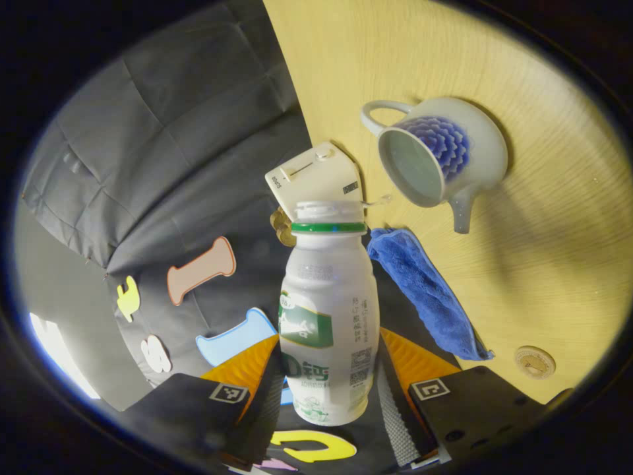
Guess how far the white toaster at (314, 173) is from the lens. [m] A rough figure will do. approximately 0.40 meters
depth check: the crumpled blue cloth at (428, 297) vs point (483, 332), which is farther the crumpled blue cloth at (428, 297)
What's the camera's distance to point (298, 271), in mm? approximately 100 millimeters
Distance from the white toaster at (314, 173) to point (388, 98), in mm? approximately 243 millimeters
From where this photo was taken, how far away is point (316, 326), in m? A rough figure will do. approximately 0.09 meters
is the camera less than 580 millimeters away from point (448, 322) yes
